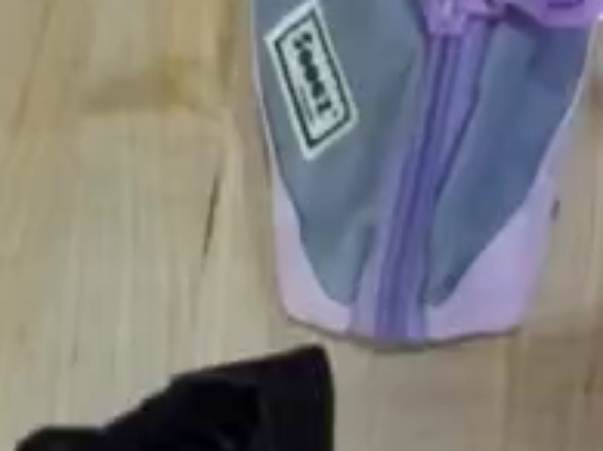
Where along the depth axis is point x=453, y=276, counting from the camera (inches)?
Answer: It's roughly 11.5 inches from the lens.
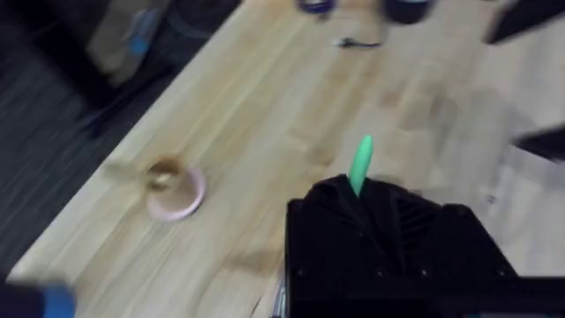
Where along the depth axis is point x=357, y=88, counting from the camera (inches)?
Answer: It's roughly 21.5 inches from the lens.
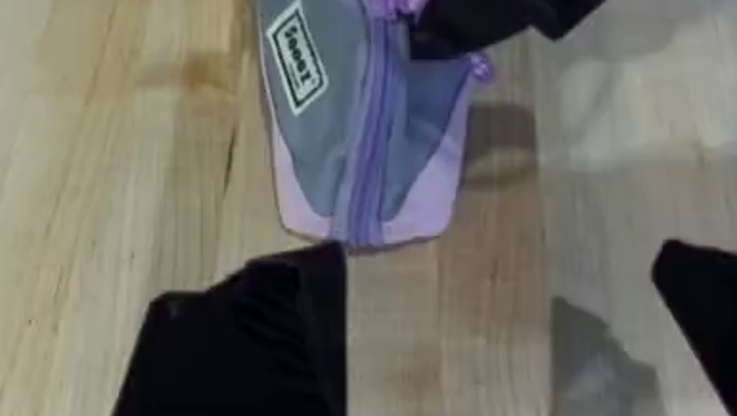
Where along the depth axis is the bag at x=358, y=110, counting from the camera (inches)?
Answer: It's roughly 9.5 inches from the lens.
